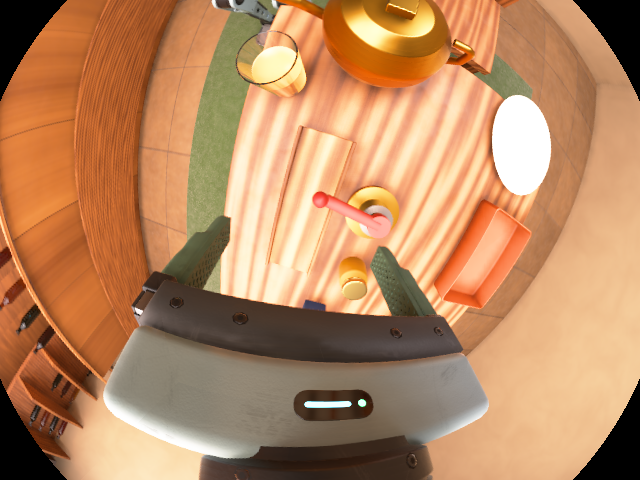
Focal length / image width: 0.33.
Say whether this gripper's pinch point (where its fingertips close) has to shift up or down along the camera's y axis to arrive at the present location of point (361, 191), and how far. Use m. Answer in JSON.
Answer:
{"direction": "up", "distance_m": 0.079}

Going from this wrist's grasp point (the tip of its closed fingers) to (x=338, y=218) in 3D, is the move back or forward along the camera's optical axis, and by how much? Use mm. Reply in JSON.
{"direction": "forward", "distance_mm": 213}

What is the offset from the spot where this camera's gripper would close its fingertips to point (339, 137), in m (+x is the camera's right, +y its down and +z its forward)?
(0.041, -0.159, 0.143)

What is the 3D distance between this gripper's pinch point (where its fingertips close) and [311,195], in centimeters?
20.4

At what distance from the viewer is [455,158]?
11.66 inches

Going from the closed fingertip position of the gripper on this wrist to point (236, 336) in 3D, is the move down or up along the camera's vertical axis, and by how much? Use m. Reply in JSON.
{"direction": "down", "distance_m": 0.023}

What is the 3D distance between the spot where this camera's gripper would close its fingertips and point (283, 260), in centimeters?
26.2

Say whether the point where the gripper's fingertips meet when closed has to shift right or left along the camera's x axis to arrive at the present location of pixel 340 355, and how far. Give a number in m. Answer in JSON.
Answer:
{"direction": "right", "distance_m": 0.017}

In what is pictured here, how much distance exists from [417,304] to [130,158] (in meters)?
1.634

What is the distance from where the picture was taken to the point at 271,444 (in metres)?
0.026

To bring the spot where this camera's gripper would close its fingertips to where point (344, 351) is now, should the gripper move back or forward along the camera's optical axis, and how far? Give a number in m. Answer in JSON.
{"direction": "back", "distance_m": 0.099}

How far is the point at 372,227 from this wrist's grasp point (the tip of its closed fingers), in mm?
163

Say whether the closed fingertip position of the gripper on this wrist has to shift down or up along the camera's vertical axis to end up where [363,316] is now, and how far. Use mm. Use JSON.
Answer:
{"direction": "down", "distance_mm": 24}

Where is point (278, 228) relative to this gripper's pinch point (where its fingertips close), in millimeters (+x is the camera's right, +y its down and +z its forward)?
(-64, -23, 221)

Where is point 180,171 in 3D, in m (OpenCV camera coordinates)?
(-0.870, -0.427, 1.062)

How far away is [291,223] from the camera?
36.7 cm

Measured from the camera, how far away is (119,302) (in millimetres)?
1058

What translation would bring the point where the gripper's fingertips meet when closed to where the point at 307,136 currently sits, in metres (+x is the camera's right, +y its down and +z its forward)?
(-0.008, -0.162, 0.144)

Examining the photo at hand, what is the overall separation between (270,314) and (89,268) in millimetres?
1618
